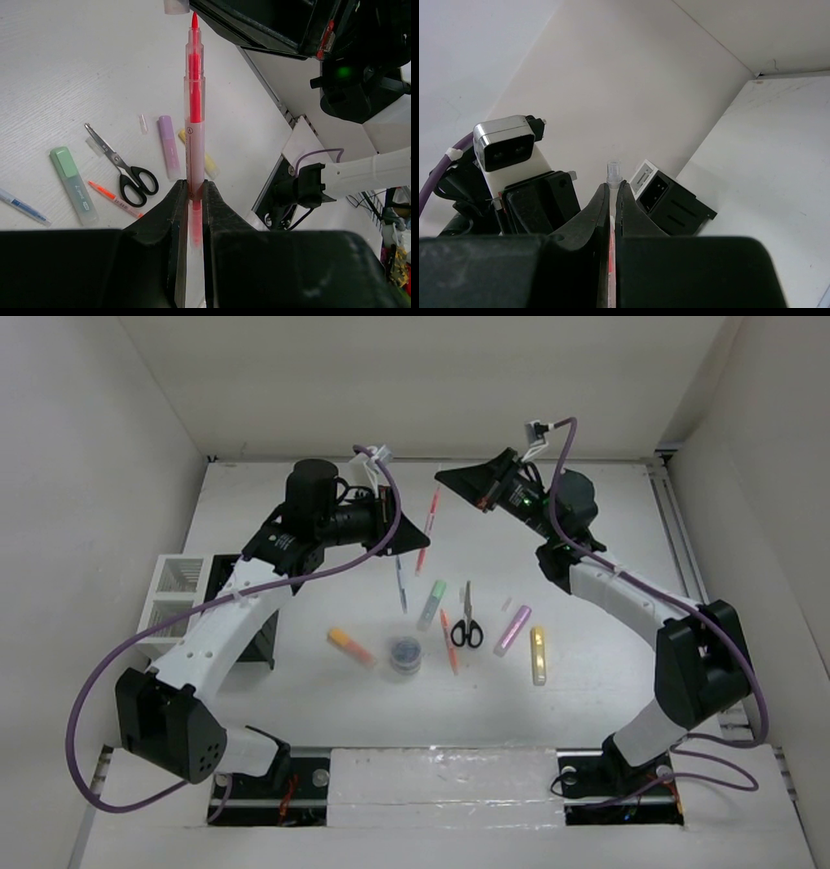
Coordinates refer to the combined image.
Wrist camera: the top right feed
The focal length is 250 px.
If you stretched a string from the black slatted holder at <673, 204> straight to the spot at <535, 9>, how long would it be? -> Roughly 0.62 meters
If you stretched a string from the spot at <796, 233> straight to the spot at <765, 166>, how long would it be? -> Roughly 0.16 meters
If you stretched a string from the spot at <775, 158> straight to the spot at <428, 153>, how long would it be? -> Roughly 0.89 meters
If you stretched a string from the spot at <548, 134> straight to the spot at <655, 120>, how long would it be? -> Roughly 0.32 meters
Identify whichever of the spot at <535, 9> and the spot at <765, 166> lies farther from the camera. -> The spot at <535, 9>
